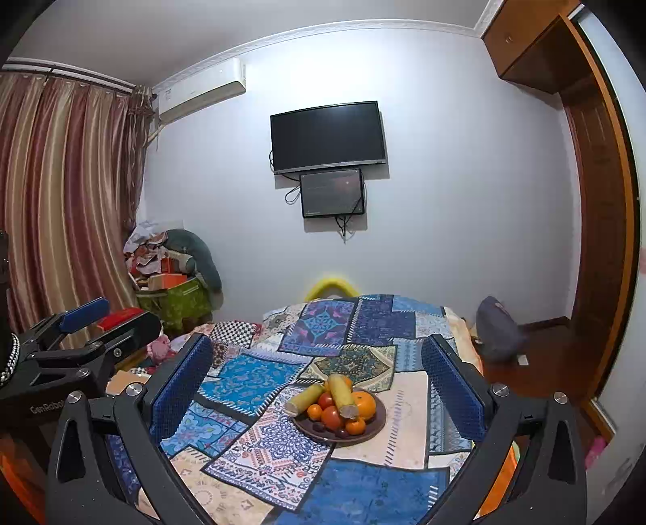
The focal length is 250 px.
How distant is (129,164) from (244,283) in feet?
4.90

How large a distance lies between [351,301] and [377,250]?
29.88 inches

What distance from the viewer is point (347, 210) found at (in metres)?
1.51

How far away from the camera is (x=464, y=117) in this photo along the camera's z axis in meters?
1.27

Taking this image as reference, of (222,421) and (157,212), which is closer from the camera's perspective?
(222,421)

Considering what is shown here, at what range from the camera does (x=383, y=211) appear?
5.046ft

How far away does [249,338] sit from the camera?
1120mm

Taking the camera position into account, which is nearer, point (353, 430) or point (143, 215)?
point (353, 430)

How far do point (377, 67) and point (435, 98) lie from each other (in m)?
0.46

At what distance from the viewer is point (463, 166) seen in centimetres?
135.5

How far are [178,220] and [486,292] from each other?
248.7 centimetres

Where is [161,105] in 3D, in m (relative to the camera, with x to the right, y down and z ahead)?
(-1.366, -1.436, 1.545)

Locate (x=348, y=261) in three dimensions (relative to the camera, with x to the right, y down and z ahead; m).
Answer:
(0.219, -0.042, 1.654)

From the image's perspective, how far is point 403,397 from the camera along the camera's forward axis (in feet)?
1.53

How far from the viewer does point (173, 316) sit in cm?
148.2

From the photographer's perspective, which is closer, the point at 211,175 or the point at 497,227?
the point at 497,227

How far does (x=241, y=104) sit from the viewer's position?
156.0cm
